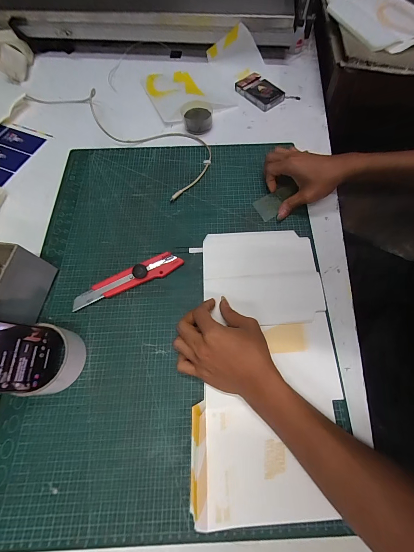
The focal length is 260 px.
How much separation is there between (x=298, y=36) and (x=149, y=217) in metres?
0.579

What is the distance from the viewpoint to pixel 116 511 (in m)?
0.306

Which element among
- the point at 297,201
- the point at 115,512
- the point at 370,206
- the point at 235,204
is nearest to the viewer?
the point at 115,512

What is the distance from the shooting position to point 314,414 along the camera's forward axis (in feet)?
0.911

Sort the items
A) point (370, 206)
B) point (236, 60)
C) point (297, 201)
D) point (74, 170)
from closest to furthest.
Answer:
point (297, 201) → point (74, 170) → point (236, 60) → point (370, 206)

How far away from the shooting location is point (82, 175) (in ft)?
1.678

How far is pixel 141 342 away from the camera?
376 mm

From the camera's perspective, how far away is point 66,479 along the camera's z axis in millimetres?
324

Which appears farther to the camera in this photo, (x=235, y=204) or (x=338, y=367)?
(x=235, y=204)

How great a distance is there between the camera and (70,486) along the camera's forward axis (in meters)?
0.320

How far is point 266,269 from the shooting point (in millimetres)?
395

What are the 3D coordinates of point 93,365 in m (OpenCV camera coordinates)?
(-0.150, 0.119, 0.369)

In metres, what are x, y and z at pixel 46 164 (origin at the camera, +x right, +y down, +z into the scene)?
(-0.310, -0.223, 0.534)

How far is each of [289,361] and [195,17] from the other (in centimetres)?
71.9

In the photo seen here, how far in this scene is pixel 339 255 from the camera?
40.3 centimetres

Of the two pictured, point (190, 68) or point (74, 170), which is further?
point (190, 68)

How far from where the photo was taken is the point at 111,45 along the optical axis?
0.663 metres

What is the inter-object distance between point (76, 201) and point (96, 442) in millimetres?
385

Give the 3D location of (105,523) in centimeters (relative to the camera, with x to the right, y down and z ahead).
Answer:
(-10.8, 27.1, 30.4)

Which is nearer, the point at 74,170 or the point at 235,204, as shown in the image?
the point at 235,204

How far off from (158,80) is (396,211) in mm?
1154

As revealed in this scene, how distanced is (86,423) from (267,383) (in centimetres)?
23.3

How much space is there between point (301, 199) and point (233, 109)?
0.299 meters
